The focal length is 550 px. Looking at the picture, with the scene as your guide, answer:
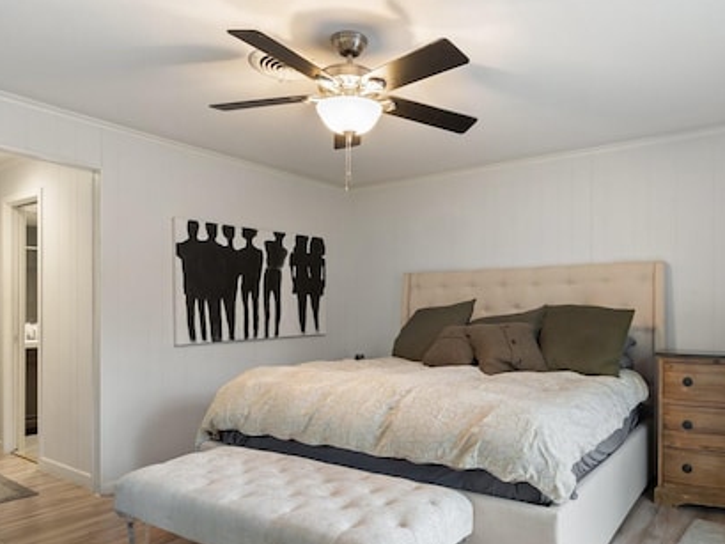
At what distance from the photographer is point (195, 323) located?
13.6ft

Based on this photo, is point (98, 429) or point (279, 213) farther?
point (279, 213)

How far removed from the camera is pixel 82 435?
12.8 feet

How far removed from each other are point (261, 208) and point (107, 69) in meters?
1.87

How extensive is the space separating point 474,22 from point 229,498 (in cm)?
214

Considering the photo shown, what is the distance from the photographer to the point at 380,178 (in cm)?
507

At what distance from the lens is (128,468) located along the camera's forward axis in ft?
12.3

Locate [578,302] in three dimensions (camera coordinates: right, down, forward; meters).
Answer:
(1.61, 0.23, 3.94)

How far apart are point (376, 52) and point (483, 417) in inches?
67.4

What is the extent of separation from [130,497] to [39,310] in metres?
2.63

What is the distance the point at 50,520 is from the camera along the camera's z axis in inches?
128

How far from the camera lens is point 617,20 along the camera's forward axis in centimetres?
226

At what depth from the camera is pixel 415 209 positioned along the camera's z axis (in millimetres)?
5040

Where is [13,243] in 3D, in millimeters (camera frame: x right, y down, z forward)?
(-2906, -217, 4966)

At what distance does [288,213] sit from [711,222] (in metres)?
3.29

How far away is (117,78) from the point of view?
10.0ft

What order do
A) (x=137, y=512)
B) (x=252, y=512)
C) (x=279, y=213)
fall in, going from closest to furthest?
(x=252, y=512) < (x=137, y=512) < (x=279, y=213)

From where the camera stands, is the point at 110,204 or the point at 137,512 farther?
the point at 110,204

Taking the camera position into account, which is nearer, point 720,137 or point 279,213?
point 720,137

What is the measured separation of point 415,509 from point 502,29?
1978 millimetres

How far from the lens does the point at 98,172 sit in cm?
378

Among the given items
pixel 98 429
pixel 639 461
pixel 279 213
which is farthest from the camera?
pixel 279 213

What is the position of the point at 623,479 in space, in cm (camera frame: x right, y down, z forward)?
(138, 109, 271)
